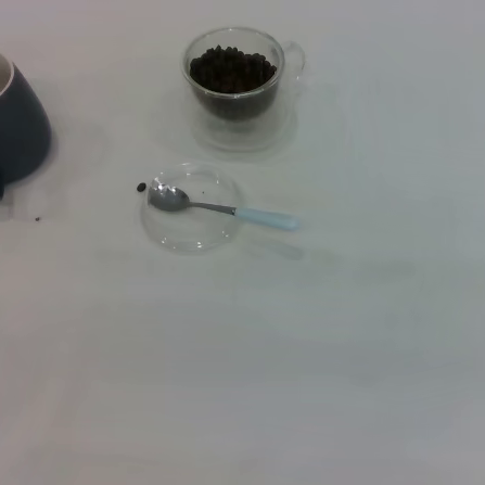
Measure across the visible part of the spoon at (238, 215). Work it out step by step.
Actual size ≈ 12.8 cm
Edges: (149, 193), (294, 229)
Size in pixels = sqrt((294 - 149)^2 + (229 - 193)^2) = 149 px
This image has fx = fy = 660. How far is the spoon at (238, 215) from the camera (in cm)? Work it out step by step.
Depth = focal length * actual size / size in pixels = 660 * 12.8 / 149 = 56.7 cm
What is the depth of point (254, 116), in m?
0.584
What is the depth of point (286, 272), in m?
0.540
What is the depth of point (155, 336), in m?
0.506
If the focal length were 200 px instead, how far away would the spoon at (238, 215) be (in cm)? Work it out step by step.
Depth = focal length * actual size / size in pixels = 200 * 12.8 / 149 = 17.2 cm
